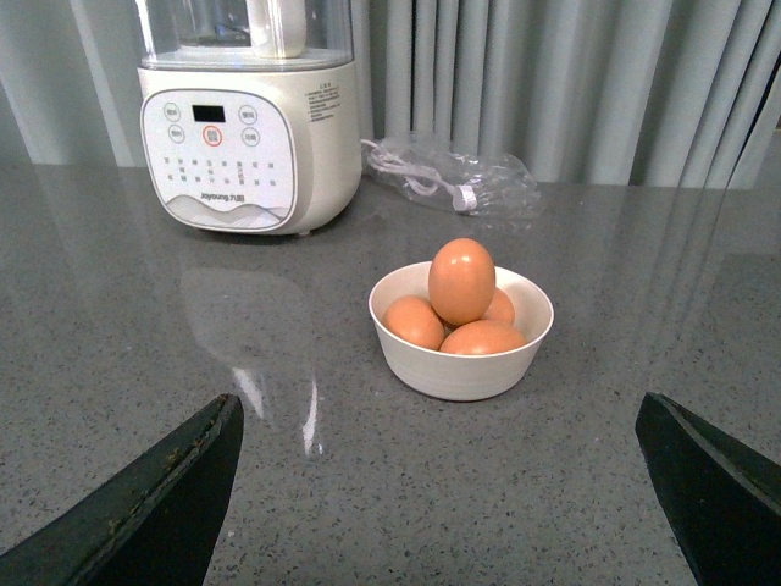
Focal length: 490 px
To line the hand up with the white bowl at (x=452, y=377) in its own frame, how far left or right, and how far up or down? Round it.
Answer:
0.03 meters right; 0.11 meters down
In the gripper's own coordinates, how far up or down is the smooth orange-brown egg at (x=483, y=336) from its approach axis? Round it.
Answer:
0.09 meters down
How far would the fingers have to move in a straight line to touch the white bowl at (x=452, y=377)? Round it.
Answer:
0.18 meters
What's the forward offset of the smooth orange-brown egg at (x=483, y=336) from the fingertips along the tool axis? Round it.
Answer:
0.16 meters
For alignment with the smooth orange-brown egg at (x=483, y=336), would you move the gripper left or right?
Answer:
right
